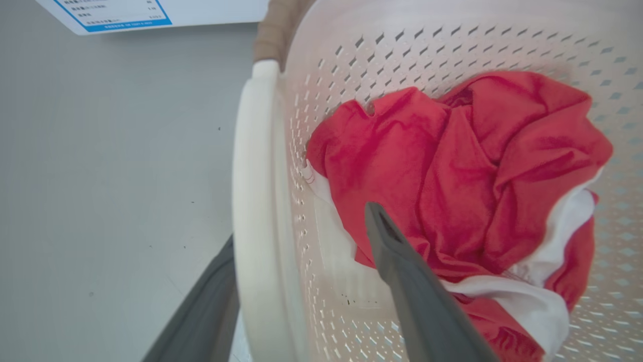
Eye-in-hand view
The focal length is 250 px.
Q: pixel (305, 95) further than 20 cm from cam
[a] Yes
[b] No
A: b
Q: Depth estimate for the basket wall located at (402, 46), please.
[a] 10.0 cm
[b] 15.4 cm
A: b
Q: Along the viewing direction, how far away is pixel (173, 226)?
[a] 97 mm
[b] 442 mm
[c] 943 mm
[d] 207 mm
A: d
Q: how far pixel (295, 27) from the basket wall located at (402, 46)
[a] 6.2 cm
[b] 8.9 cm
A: b
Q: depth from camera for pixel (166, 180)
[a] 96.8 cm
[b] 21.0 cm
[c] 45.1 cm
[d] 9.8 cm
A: b
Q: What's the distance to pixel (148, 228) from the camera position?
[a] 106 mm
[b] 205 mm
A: b
